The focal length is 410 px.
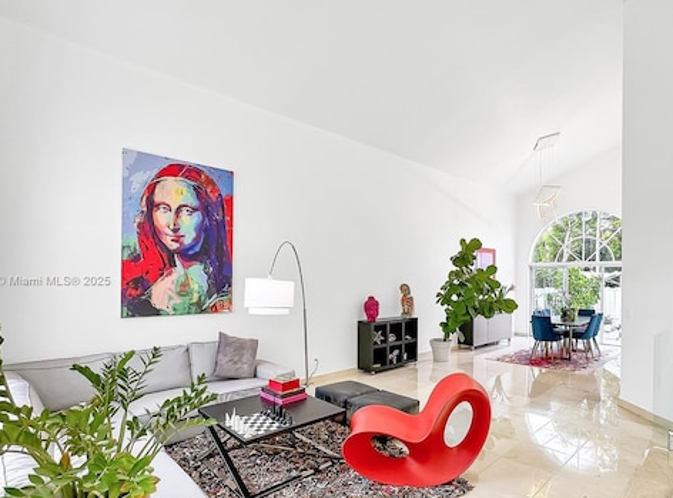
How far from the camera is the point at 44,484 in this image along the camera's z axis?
34.0 inches

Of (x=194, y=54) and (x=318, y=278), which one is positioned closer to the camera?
(x=194, y=54)

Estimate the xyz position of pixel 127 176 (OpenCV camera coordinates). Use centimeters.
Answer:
(-194, -66, 417)

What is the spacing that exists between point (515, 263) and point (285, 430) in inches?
348

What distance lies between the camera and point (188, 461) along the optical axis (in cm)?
314

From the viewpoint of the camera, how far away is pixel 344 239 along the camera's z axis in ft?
19.5

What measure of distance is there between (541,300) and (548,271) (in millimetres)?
736

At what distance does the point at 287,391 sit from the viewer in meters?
3.19

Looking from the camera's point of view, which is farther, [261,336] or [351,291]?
[351,291]

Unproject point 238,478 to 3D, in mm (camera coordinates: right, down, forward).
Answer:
(-628, 1500, 2630)

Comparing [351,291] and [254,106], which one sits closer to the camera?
[254,106]

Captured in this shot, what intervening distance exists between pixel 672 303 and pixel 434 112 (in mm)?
3718

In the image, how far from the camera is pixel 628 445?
3081 mm

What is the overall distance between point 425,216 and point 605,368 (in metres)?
3.89

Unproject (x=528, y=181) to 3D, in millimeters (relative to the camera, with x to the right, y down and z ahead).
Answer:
(4646, -1607, 9518)

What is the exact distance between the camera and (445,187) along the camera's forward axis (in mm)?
7797

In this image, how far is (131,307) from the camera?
411cm

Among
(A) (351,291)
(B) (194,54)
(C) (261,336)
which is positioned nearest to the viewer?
(B) (194,54)

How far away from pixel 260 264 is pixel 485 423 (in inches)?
126

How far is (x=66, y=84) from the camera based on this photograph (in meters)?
3.95

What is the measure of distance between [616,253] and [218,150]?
8.29m

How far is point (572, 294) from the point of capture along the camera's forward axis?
9051 mm

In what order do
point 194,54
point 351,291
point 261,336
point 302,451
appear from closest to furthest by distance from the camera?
point 302,451
point 194,54
point 261,336
point 351,291
